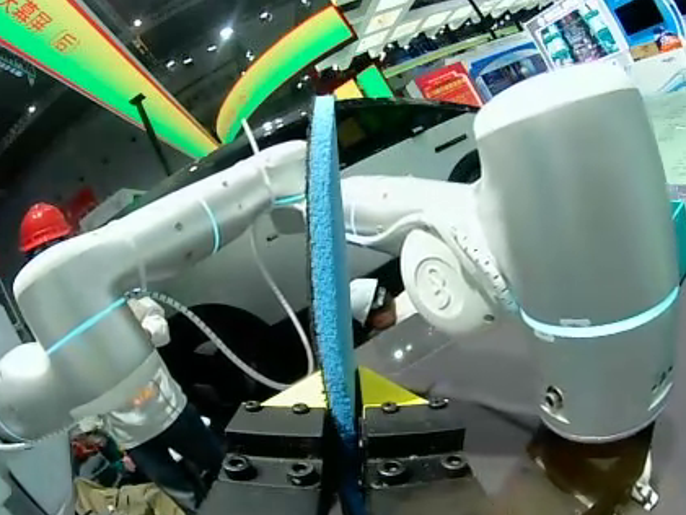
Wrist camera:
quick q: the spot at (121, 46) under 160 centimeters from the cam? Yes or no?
no
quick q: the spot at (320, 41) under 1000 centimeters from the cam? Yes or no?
yes
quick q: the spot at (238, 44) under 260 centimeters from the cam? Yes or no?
no
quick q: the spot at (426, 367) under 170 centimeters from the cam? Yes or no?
yes
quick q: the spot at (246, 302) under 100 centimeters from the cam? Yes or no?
no
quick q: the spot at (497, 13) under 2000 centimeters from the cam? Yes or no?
yes
